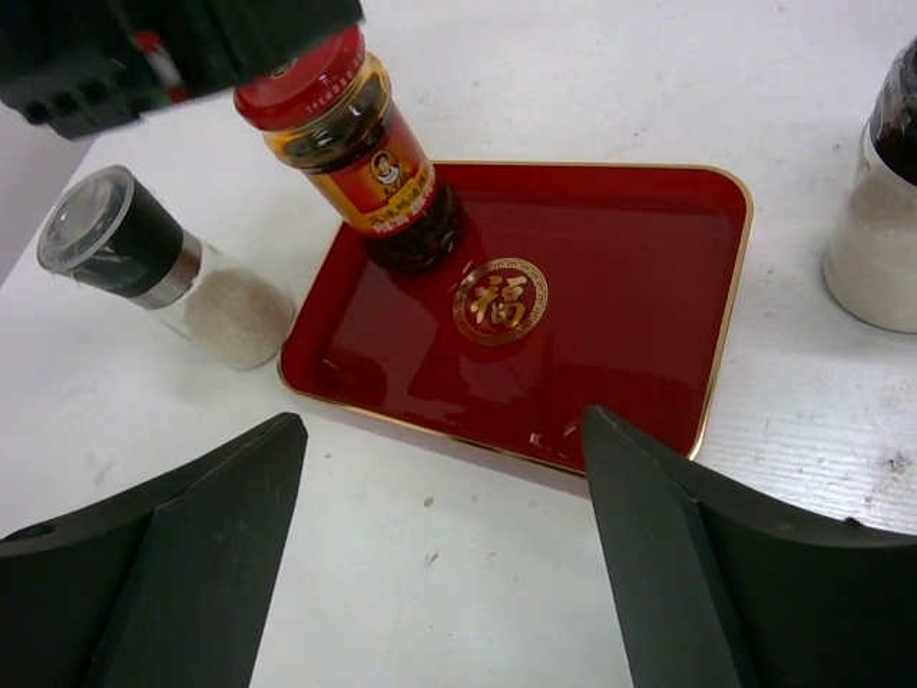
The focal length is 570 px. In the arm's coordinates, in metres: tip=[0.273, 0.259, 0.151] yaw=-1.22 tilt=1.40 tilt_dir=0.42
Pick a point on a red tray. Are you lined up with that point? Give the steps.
Red tray: pixel (616, 317)
Spot straight below the gripper: (565, 523)
Gap right in the picture ≈ 0.038 m
Gap up in the picture ≈ 0.097 m
Picture right, in the arm's axes = (cos(yaw), sin(yaw)) = (cos(-1.22), sin(-1.22)) = (0.344, -0.939)
Picture up, in the arm's axes = (-sin(yaw), cos(yaw)) = (0.939, 0.344)
Move = gap right · picture right + gap up · picture up = 0.038 · (0.344, -0.939) + 0.097 · (0.939, 0.344) = (0.104, -0.002) m
Goal = tip + move = (0.273, 0.259) + (0.104, -0.002) = (0.377, 0.257) m
Distance to move = √(0.104² + (-0.002)²) = 0.104 m
Lined up (within 0.02 m)? 0.104 ≥ 0.02, so no
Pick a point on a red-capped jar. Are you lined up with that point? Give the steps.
Red-capped jar: pixel (374, 159)
Spot straight below the gripper: (565, 523)
Gap right in the picture ≈ -0.052 m
Gap up in the picture ≈ 0.154 m
Picture right, in the arm's axes = (cos(yaw), sin(yaw)) = (cos(-1.22), sin(-1.22)) = (0.344, -0.939)
Picture up, in the arm's axes = (-sin(yaw), cos(yaw)) = (0.939, 0.344)
Move = gap right · picture right + gap up · picture up = -0.052 · (0.344, -0.939) + 0.154 · (0.939, 0.344) = (0.127, 0.102) m
Goal = tip + move = (0.273, 0.259) + (0.127, 0.102) = (0.400, 0.361) m
Distance to move = √(0.127² + 0.102²) = 0.163 m
Lined up (within 0.02 m)? 0.163 ≥ 0.02, so no
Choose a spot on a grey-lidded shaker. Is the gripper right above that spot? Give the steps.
Grey-lidded shaker: pixel (159, 264)
Spot straight below the gripper: (565, 523)
Gap right in the picture ≈ -0.172 m
Gap up in the picture ≈ 0.124 m
Picture right, in the arm's axes = (cos(yaw), sin(yaw)) = (cos(-1.22), sin(-1.22)) = (0.344, -0.939)
Picture up, in the arm's axes = (-sin(yaw), cos(yaw)) = (0.939, 0.344)
Move = gap right · picture right + gap up · picture up = -0.172 · (0.344, -0.939) + 0.124 · (0.939, 0.344) = (0.057, 0.204) m
Goal = tip + move = (0.273, 0.259) + (0.057, 0.204) = (0.330, 0.463) m
Distance to move = √(0.057² + 0.204²) = 0.212 m
Lined up (within 0.02 m)? 0.212 ≥ 0.02, so no
